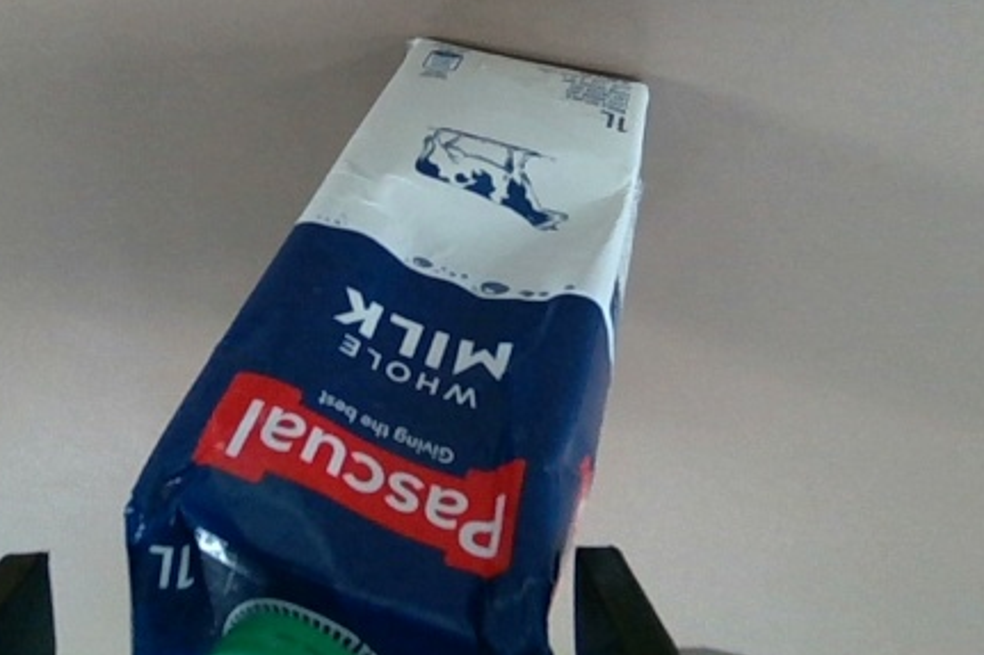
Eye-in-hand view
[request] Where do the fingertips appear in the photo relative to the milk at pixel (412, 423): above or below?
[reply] below
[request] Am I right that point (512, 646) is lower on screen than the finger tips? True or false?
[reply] true
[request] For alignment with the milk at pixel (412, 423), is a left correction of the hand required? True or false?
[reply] false
